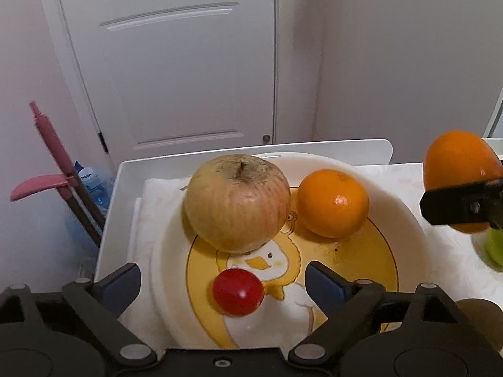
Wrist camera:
Question: If a visual-servo error is the small red fruit @ 237,290's pixel position minus the orange @ 333,204's, does the x part of that error point left or right?
Answer: left

Question: Switching this landscape shot to portrait by rotating it 90 degrees to the right, is the orange @ 333,204 above or below the small red fruit @ 237,290?
Answer: below

